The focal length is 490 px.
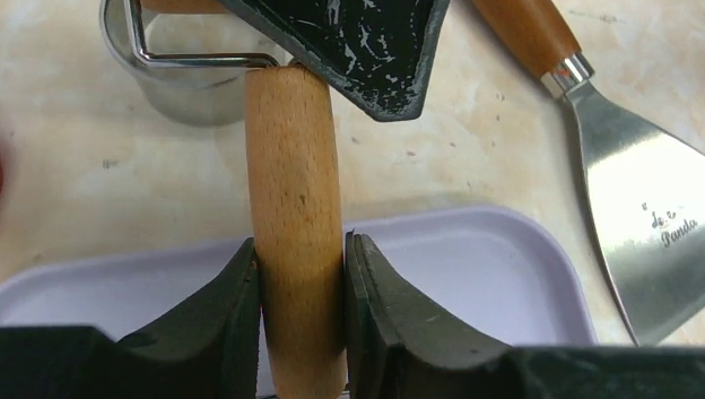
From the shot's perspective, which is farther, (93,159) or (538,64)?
(538,64)

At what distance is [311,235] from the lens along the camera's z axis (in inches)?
4.72

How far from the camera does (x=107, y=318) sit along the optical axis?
17.1 cm

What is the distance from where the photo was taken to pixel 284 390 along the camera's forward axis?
0.433ft

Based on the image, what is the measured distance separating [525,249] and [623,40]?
0.388 ft

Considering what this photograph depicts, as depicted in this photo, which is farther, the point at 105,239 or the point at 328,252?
the point at 105,239

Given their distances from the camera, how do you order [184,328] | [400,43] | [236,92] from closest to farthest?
[184,328]
[400,43]
[236,92]

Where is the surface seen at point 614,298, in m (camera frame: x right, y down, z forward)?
(0.102, 0.039, 0.201)

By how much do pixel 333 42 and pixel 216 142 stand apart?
104 millimetres

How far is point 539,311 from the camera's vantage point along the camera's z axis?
0.194m

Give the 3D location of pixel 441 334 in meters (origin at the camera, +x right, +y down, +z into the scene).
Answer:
(0.014, 0.022, 0.083)

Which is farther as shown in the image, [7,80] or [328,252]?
[7,80]

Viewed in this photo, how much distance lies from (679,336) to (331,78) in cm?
17.7

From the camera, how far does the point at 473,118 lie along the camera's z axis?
0.216m

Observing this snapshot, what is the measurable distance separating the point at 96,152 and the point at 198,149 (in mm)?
41

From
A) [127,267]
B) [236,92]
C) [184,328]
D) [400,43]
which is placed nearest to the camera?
[184,328]

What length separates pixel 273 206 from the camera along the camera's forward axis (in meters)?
0.118

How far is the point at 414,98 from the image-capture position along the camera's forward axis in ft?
0.406

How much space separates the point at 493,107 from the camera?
218 mm

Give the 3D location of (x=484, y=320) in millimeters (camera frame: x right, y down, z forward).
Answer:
(49, 46, 191)

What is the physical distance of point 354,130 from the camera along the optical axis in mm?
207

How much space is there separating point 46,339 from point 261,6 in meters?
0.081

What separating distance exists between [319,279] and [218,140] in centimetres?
9.8
